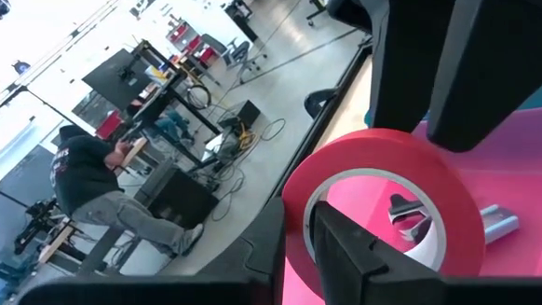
**From the camera's point of view, is the spot at [481, 174] more than 110 mm away? (yes/no)**
yes

**What's the z-distance of the spot at [6, 122] from the camera (mm)? Reply in plain English.**
Around 3163 mm.

**Let me check the distance from the spot at [481, 174] to the spot at [142, 48]. Measure in mm. Reply in plain English.**
Roughly 3335 mm.

**Report the depth value at the spot at [526, 97]. Measure in mm. Reply in plain English.**
I'd say 72 mm.

**Quick one: the spot at [426, 193] or the spot at [509, 233], which is farther out from the camera? Reply in plain English.**
It would be the spot at [509, 233].

